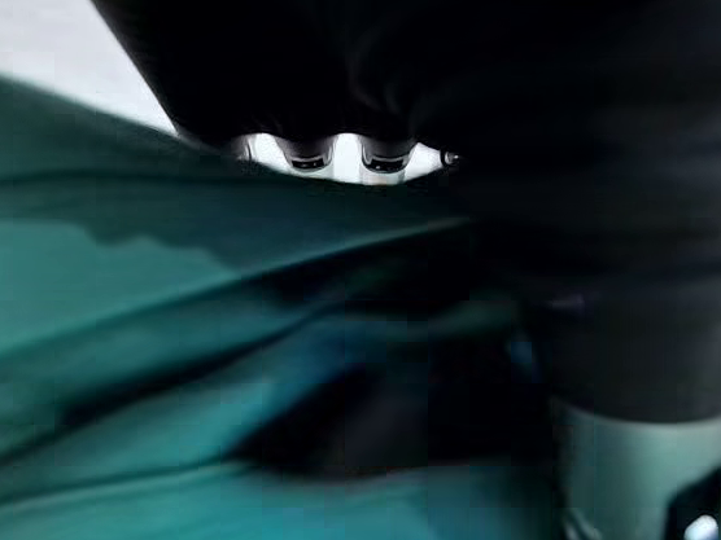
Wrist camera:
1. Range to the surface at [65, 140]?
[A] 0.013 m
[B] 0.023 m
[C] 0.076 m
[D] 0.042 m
[C]
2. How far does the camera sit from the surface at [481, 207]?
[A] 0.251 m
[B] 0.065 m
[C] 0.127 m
[B]
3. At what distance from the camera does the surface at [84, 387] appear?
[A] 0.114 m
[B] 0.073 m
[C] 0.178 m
[B]
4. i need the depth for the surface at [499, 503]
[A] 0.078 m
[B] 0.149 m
[A]
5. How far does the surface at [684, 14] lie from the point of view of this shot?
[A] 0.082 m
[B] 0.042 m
[B]
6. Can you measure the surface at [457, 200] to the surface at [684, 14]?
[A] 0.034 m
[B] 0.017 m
[A]
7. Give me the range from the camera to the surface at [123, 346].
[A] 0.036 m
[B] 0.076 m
[B]
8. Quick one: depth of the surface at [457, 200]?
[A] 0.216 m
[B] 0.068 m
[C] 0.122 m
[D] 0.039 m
[B]
